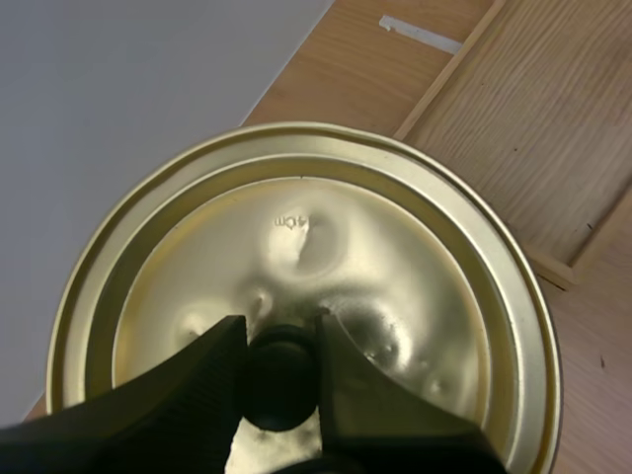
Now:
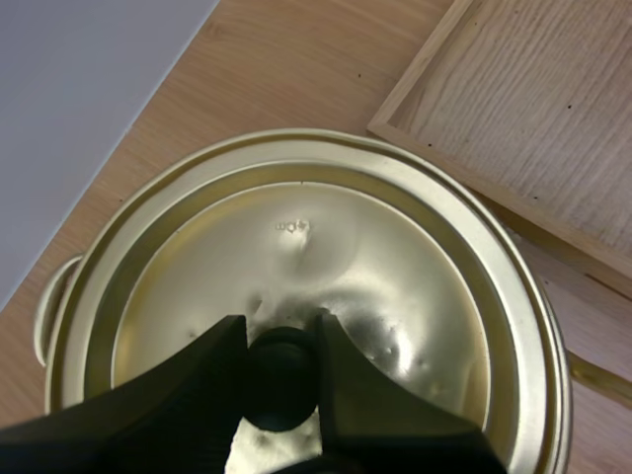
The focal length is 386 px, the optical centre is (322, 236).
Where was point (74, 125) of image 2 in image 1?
hidden
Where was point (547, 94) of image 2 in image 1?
[499, 139]
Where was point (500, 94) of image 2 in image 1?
[466, 139]
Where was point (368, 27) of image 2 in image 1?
[381, 91]
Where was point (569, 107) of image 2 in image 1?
[514, 148]
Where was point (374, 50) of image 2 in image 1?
[384, 108]
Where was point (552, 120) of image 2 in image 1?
[501, 157]
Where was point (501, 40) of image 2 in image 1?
[469, 102]
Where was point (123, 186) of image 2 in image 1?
hidden
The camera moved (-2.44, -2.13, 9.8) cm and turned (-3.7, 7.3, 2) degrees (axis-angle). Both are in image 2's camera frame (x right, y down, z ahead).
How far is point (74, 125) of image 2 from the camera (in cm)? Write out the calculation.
Match in image 1: hidden, so can't triangulate
Depth by eye: about 26.3 cm
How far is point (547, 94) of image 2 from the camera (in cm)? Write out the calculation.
Match in image 1: (499, 139)
Lens distortion: small
Corrected for the turn = (499, 139) rotated by (3.7, -7.3, -2) degrees = (441, 112)
Disparity in x = 441 - 547 = -106 px
Pixels from centre = 441 - 322 = 119 px
Depth = (focal length * move right - pixels from centre * move ahead) / disparity = (386 * (-2.44) - 119 * 9.8) / (-106) = (-941.84 - 1166.2) / (-106) = -2108.04 / (-106) = 19.9 cm
